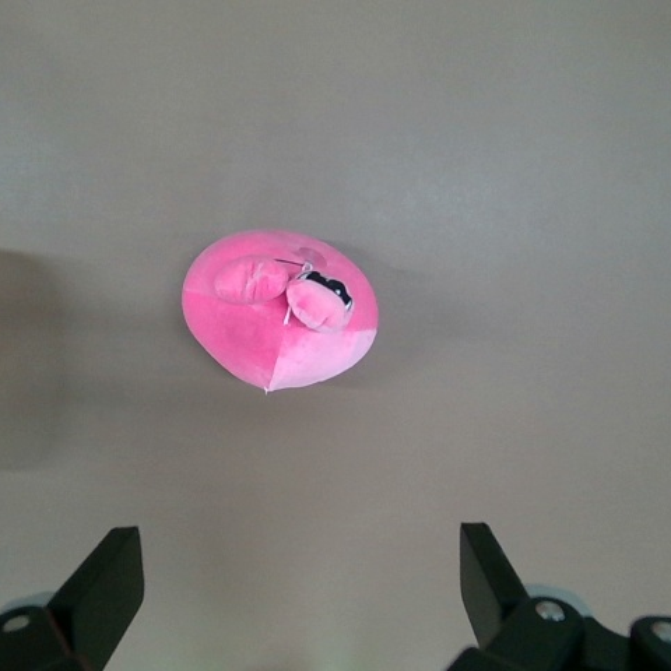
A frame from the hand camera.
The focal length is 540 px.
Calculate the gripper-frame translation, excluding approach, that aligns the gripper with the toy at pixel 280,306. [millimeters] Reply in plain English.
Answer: 34 millimetres left and 52 millimetres up in the gripper's own frame.
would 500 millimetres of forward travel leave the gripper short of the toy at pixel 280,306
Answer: Nope
